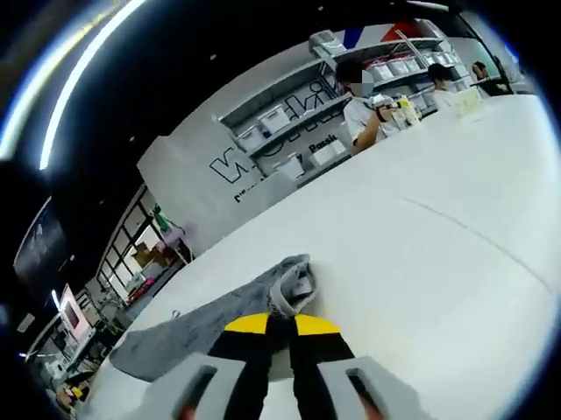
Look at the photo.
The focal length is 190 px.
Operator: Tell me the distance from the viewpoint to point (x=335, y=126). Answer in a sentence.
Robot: Point (x=335, y=126) has a depth from the camera of 2.31 metres.
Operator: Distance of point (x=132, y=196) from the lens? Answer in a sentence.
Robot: The photo places point (x=132, y=196) at a depth of 3.16 metres.
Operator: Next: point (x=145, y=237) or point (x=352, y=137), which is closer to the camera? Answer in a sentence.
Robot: Measured from the camera, the closer of point (x=145, y=237) and point (x=352, y=137) is point (x=352, y=137).
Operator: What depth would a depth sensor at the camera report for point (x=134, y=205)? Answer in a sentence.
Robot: The depth of point (x=134, y=205) is 3.27 metres.
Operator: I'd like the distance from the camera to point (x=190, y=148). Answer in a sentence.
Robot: Point (x=190, y=148) has a depth from the camera of 2.43 metres.
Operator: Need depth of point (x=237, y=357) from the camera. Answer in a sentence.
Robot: In camera coordinates, point (x=237, y=357) has a depth of 0.06 metres.
